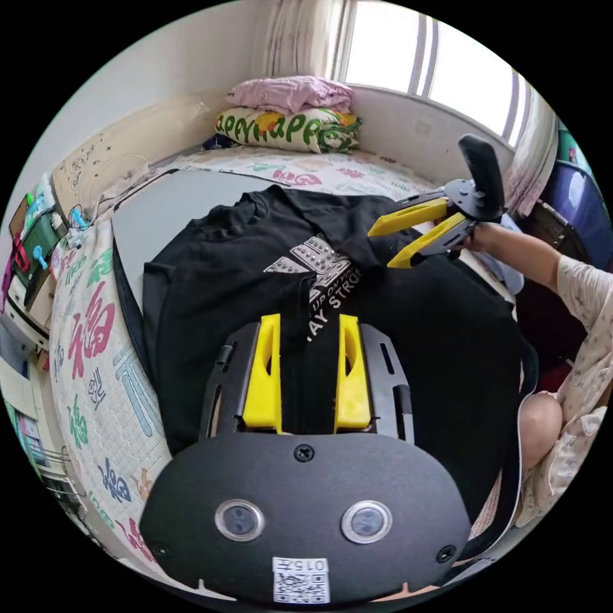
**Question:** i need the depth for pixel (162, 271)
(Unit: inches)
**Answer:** It's roughly 12.4 inches from the lens.

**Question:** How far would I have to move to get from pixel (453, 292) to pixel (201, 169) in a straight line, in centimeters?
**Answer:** Straight line: 136.4 centimeters.

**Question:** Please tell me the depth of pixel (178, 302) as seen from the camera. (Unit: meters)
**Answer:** Somewhere near 0.283 meters.

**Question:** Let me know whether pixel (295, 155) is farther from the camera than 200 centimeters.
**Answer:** Nope

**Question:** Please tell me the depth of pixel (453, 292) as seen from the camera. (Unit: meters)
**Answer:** Roughly 0.346 meters.

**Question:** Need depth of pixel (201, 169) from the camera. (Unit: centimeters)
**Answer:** About 76.7 centimeters.

